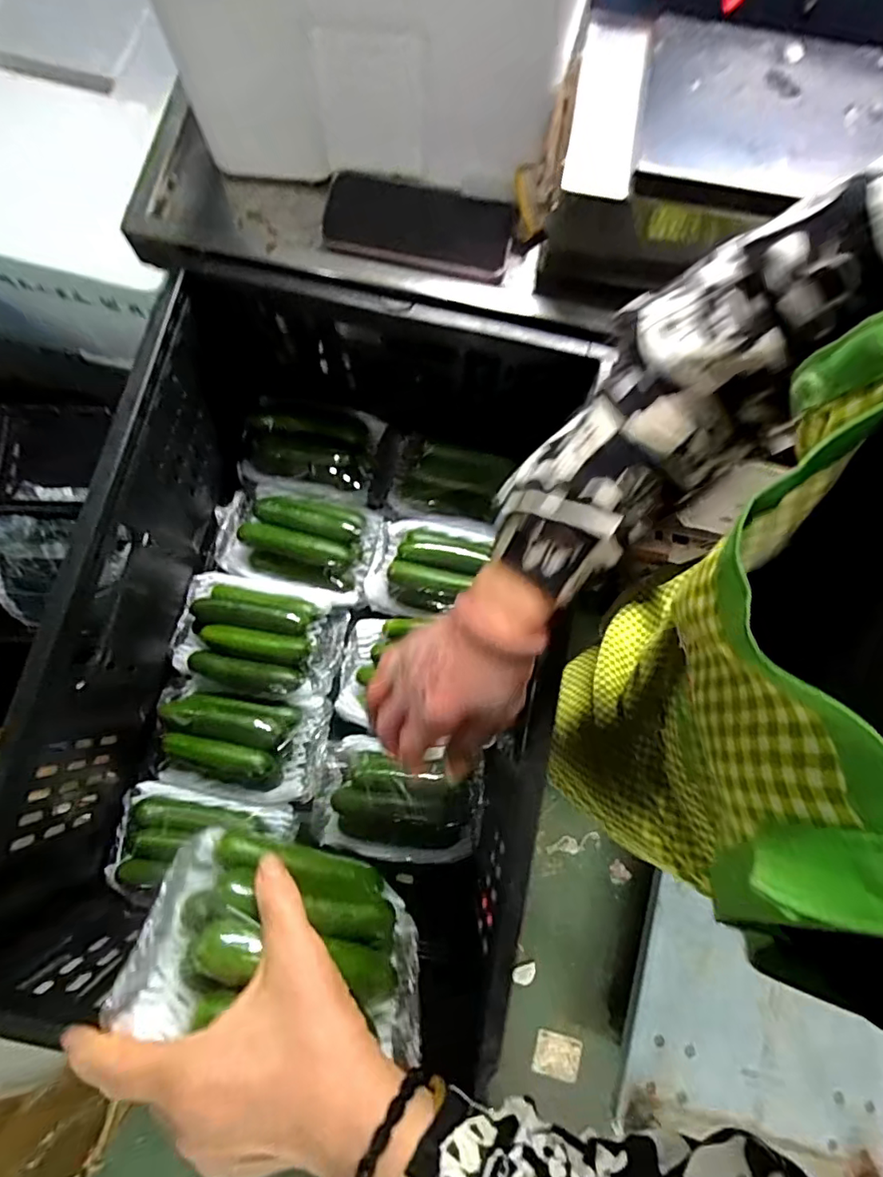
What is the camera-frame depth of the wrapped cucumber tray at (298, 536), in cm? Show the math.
Opposite edges: (218, 518), (370, 566)
Physical size across the view: about 17.7 cm
Size in pixels = sqrt((370 - 218)^2 + (566 - 518)^2) = 159 px
Focal length: about 540 px
Distance = focal length * physical size / size in pixels = 540 * 17.7 / 159 = 60.1 cm
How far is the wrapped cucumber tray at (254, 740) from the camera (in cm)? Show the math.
Opposite edges: (158, 721), (327, 735)
Physical size across the view: about 17.7 cm
Size in pixels = sqrt((327 - 158)^2 + (735 - 721)^2) = 170 px
Distance = focal length * physical size / size in pixels = 540 * 17.7 / 170 = 56.2 cm
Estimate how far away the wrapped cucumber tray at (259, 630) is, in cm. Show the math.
Opposite edges: (176, 627), (341, 662)
Physical size across the view: about 18.2 cm
Size in pixels = sqrt((341 - 176)^2 + (662 - 627)^2) = 169 px
Distance = focal length * physical size / size in pixels = 540 * 18.2 / 169 = 58.2 cm
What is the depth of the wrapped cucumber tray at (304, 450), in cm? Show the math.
Opposite edges: (242, 435), (375, 458)
Physical size across the view: about 15.5 cm
Size in pixels = sqrt((375 - 242)^2 + (458 - 435)^2) = 135 px
Distance = focal length * physical size / size in pixels = 540 * 15.5 / 135 = 62.0 cm
